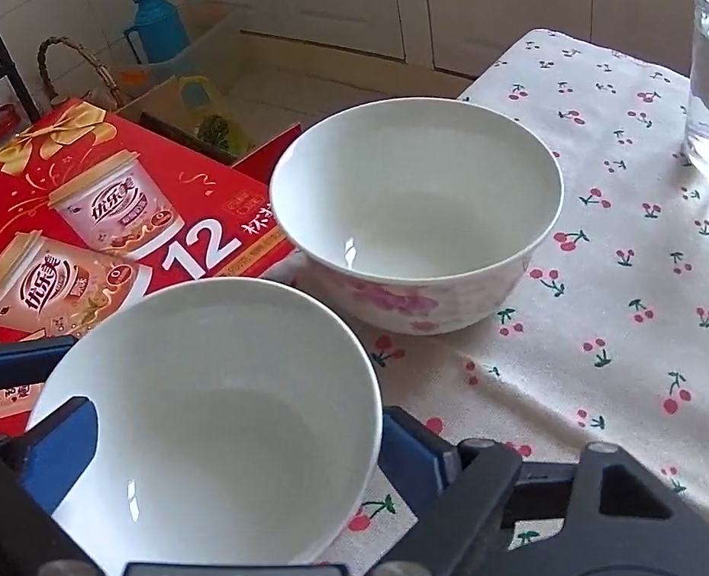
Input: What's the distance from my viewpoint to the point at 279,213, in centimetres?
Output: 20.2cm
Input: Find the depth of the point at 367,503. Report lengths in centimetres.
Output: 18.4cm
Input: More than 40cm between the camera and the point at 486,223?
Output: No
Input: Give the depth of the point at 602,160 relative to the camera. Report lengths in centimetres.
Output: 28.6cm
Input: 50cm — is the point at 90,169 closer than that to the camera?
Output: Yes
